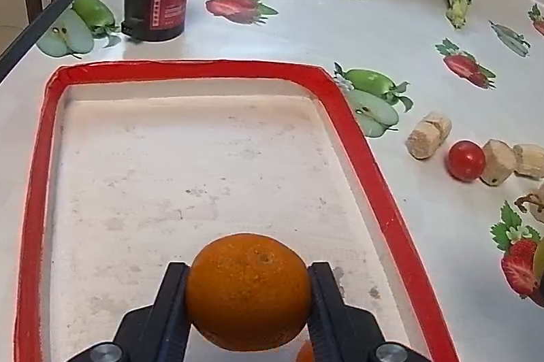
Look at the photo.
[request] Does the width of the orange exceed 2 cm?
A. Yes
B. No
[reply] A. Yes
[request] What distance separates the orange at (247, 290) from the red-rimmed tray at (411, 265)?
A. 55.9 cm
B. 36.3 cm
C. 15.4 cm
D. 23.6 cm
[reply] C. 15.4 cm
